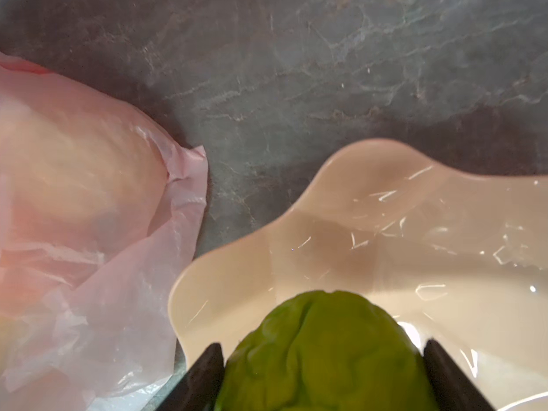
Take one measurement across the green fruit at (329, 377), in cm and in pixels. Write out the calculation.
Real size ≈ 5.3 cm
Edge pixels: (225, 377), (427, 377)
Apparent size = 427 − 225 = 202 px
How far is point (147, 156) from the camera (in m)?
0.17
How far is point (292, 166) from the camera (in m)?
0.19
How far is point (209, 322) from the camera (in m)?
0.14
